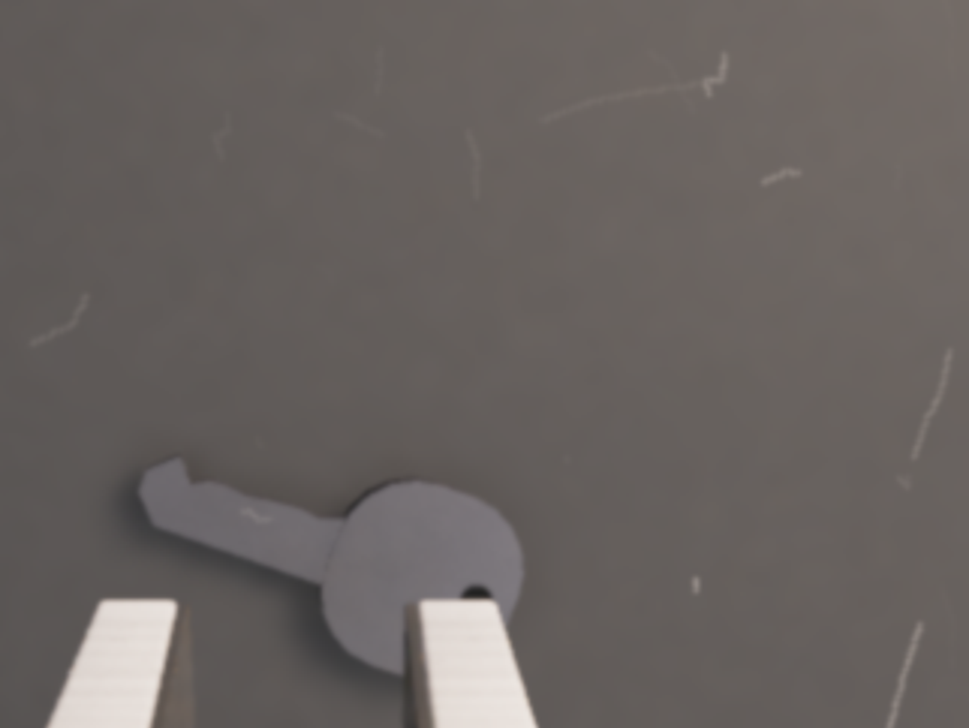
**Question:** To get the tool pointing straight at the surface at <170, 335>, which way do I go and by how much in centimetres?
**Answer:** left by 1.6; up by 1.8

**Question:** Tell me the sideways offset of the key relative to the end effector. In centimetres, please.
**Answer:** right by 0.6

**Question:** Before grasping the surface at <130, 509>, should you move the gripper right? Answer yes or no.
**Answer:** No

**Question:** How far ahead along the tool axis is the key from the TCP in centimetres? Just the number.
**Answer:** 3.3

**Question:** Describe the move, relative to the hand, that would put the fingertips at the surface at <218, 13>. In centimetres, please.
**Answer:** left by 1.0; up by 5.3; forward by 5.0

